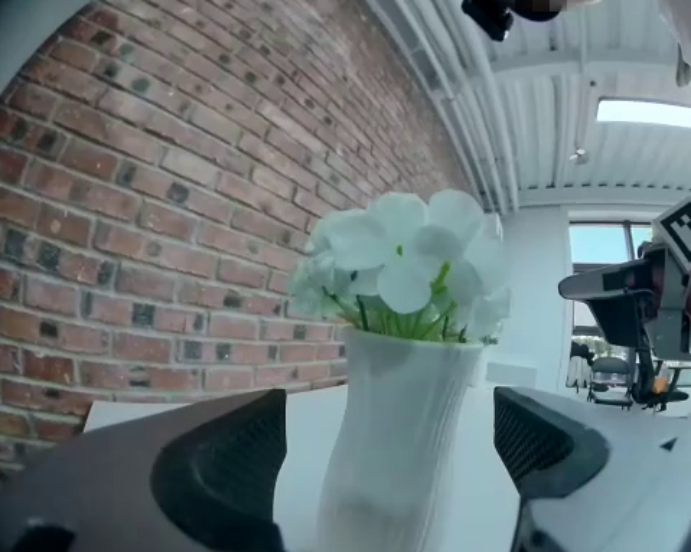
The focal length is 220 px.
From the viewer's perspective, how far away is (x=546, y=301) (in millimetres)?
1817

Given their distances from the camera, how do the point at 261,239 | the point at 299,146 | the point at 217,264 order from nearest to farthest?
the point at 217,264 → the point at 261,239 → the point at 299,146

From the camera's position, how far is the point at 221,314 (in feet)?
1.471

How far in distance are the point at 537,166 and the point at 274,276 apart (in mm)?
2952

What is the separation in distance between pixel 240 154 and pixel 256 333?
0.410m

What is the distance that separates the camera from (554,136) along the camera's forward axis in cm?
134.1

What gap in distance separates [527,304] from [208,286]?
2806mm

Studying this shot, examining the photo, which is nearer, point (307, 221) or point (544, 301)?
point (307, 221)

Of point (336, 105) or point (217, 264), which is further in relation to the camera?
point (336, 105)

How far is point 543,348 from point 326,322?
2540 millimetres

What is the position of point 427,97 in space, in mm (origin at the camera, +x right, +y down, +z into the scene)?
(510, -1266, 1212)

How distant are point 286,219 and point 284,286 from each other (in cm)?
16.8

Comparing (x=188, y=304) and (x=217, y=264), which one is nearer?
(x=188, y=304)

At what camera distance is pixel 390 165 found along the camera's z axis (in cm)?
88.4

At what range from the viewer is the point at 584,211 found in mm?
1679

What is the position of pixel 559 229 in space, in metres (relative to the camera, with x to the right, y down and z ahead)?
(2.575, -0.619, 1.873)

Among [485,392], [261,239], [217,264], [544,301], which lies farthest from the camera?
[544,301]

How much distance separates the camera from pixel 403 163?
0.962 metres

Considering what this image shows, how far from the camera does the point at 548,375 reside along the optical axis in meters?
1.602

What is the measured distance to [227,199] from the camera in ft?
1.479

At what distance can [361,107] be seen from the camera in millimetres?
735

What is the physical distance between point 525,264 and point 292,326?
2.728 m

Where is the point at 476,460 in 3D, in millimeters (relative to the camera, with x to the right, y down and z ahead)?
(200, 306, 245)
